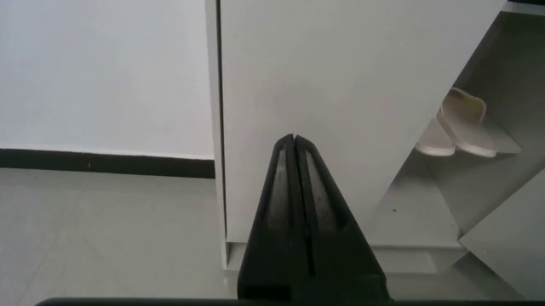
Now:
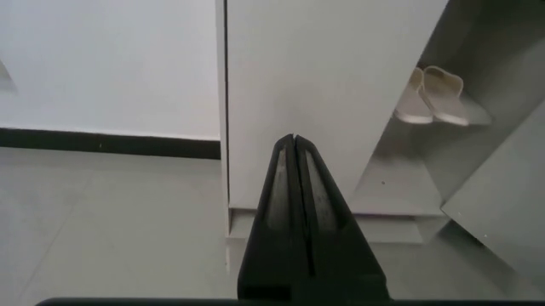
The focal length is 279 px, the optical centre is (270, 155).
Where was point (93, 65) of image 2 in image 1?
[78, 82]
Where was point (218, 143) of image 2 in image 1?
[213, 161]
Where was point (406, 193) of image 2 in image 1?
[420, 222]
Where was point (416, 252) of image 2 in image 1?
[430, 285]
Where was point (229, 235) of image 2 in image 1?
[227, 266]
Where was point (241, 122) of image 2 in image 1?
[236, 160]
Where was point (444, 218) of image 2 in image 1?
[461, 250]
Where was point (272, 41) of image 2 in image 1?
[272, 73]
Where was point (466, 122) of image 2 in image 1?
[493, 154]
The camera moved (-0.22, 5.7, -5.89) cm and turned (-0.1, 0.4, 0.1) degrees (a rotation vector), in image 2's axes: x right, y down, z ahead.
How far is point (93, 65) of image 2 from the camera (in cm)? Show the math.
Match in image 1: (78, 82)
Lens distortion: small
With the camera's turn undone = (78, 82) rotated by (0.1, -0.4, -0.1) degrees = (75, 81)
Disparity in x = 75 - 93 = -18 px
Pixels from centre = 75 - 270 = -195 px
Depth = (focal length × move right - pixels from centre × move ahead) / disparity = (279 × (-0.22) - (-195) × (-5.89)) / (-18) = (-61.38 - 1148.55) / (-18) = -1209.93 / (-18) = 67.2 cm
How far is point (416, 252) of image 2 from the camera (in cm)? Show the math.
Match in image 1: (430, 285)
Lens distortion: small
With the camera's turn undone = (430, 285) rotated by (0.1, -0.4, -0.1) degrees = (428, 284)
Disparity in y = 284 - 252 = 32 px
Pixels from centre = 284 - 155 = 129 px
Depth = (focal length × move down - pixels from centre × move ahead) / disparity = (279 × 5.7 - 129 × (-5.89)) / 32 = (1590.3 - (-759.81)) / 32 = 2350.11 / 32 = 73.4 cm
